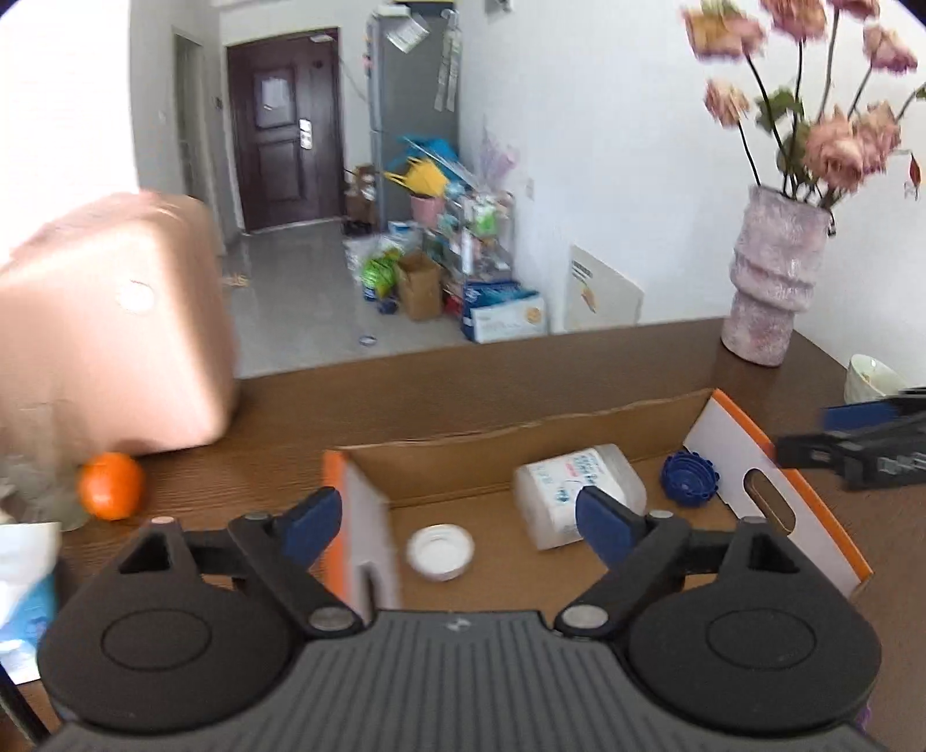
If the white lid near (439,552) were picked up and set down at the blue ribbed lid near (688,476), it would have traveled across the image to the right.
to get centred horizontally in the frame, the pink suitcase near (110,342) needs to go right.
Horizontally in the image, the pink suitcase near (110,342) is, relative to the open cardboard box near (521,448), to the left.
For the white lid near (439,552) to get to the orange near (110,486), it must be dragged across the image to the left.
The white lid near (439,552) is the target; the vertical direction the pink suitcase near (110,342) needs to travel in the image is down.
For the white label near (561,480) to get to the pink suitcase near (110,342), it must be dragged across the image to the left.
Along the image's vertical axis, the pink suitcase near (110,342) is displaced from the orange near (110,486) in this direction: up.
In image terms, the vertical direction the pink suitcase near (110,342) must move to reach the blue ribbed lid near (688,476) is down.
